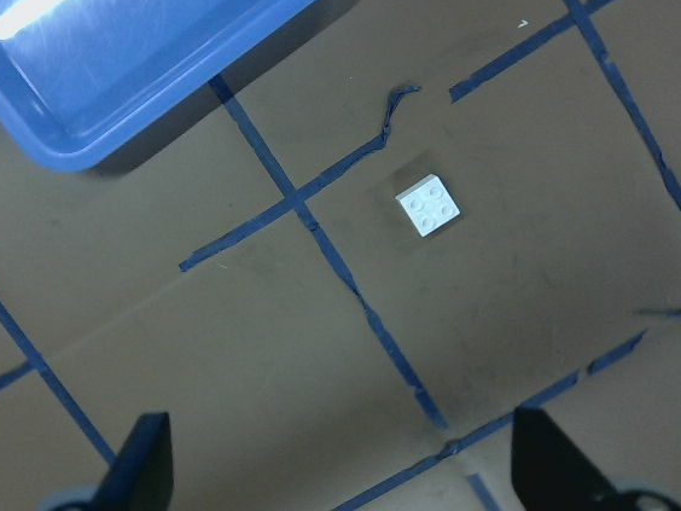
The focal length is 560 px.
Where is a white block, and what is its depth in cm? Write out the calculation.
Pixel: (428, 202)
Edges: (415, 185), (441, 225)
Size in the image = sqrt((441 - 415)^2 + (225 - 185)^2) = 48 px
Physical size ≈ 3.4 cm
Distance = focal length * physical size / size in the image = 560 * 3.4 / 48 = 39.7 cm
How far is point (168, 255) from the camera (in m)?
0.42
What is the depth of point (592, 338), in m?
0.43
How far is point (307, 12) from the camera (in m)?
0.39
